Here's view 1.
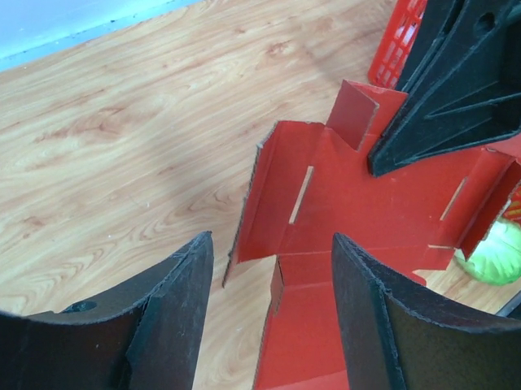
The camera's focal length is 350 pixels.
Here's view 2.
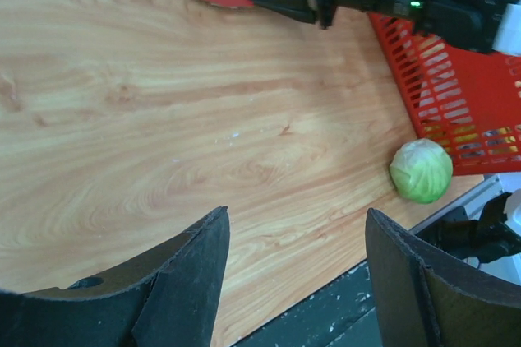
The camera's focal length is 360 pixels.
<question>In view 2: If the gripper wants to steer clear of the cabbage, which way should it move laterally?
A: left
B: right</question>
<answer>A</answer>
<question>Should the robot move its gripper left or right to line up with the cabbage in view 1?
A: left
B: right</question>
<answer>B</answer>
